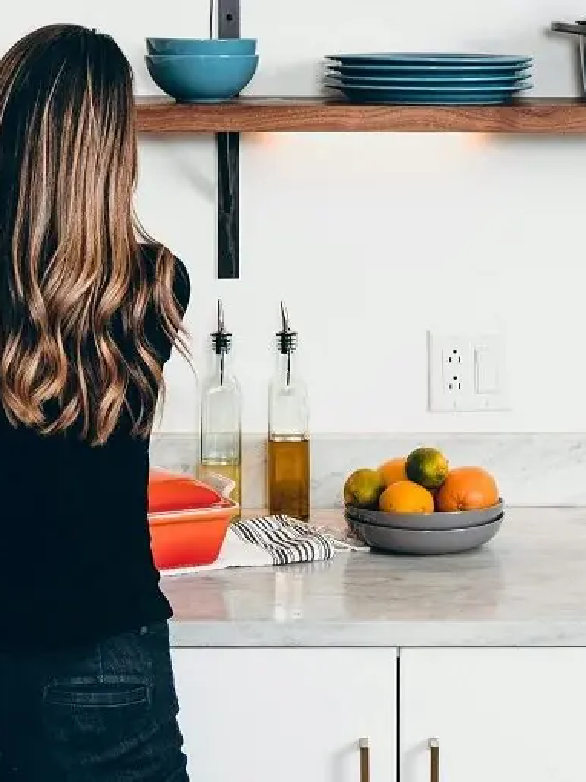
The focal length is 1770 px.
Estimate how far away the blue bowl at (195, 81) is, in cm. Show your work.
Endpoints: (147, 69), (256, 68)
Actual size ≈ 14.5 cm
Size in pixels = √((256 - 147)² + (69 - 68)²) = 109 px
Distance from the camera = focal length · actual size / size in pixels = 1770 · 14.5 / 109 = 235.5 cm
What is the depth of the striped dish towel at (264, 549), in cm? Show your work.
Endpoints: (160, 569), (367, 548)
Actual size ≈ 27.3 cm
Size in pixels = √((367 - 160)² + (569 - 548)²) = 208 px
Distance from the camera = focal length · actual size / size in pixels = 1770 · 27.3 / 208 = 232.3 cm
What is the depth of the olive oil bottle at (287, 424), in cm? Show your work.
Endpoints: (283, 301), (282, 515)
Actual size ≈ 30.4 cm
Size in pixels = √((283 - 282)² + (515 - 301)²) = 214 px
Distance from the camera = focal length · actual size / size in pixels = 1770 · 30.4 / 214 = 251.4 cm
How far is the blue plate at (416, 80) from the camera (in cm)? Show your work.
Endpoints: (325, 78), (530, 78)
Actual size ≈ 27.0 cm
Size in pixels = 530 - 325 = 205 px
Distance from the camera = focal length · actual size / size in pixels = 1770 · 27.0 / 205 = 233.1 cm
